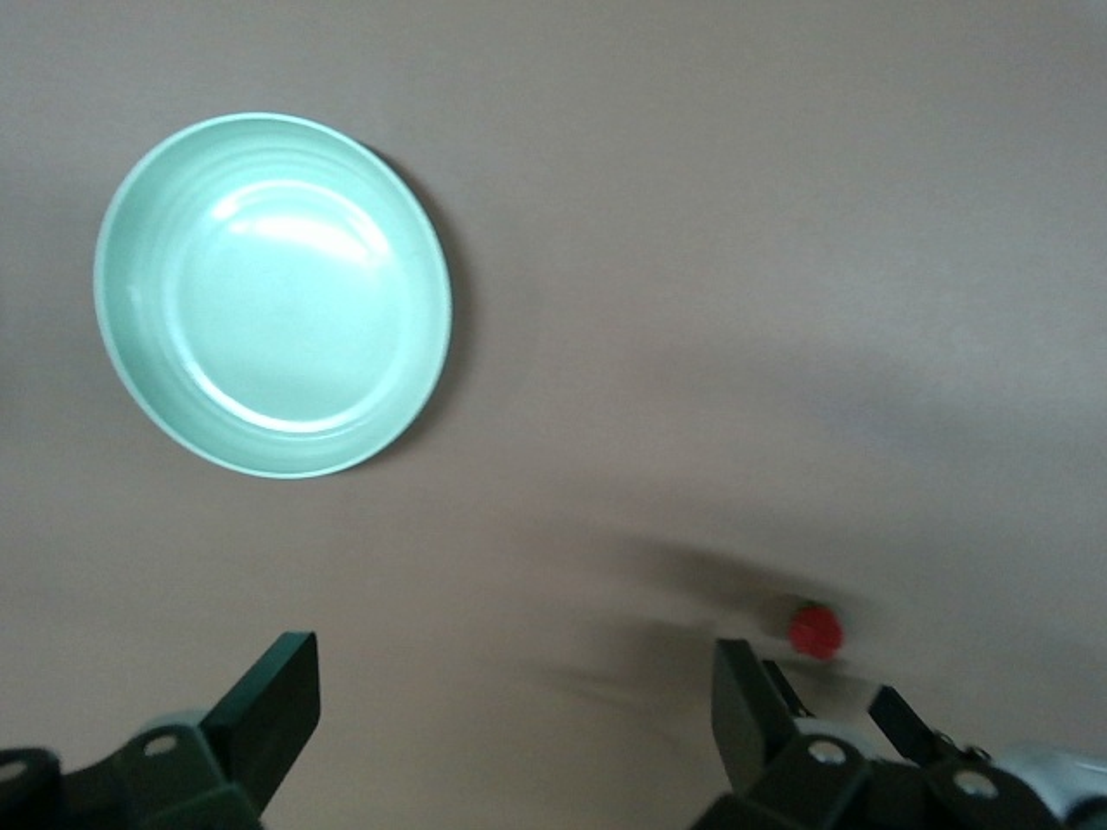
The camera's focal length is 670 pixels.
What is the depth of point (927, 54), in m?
0.35
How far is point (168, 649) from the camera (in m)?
0.44
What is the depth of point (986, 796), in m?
0.09
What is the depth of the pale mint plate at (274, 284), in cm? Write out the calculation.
Real span ≈ 19.8 cm
Opposite edges: (273, 114), (273, 476)
Span in pixels = 476 - 114 = 362 px
Depth = focal length × real span / span in pixels = 670 × 19.8 / 362 = 36.6 cm
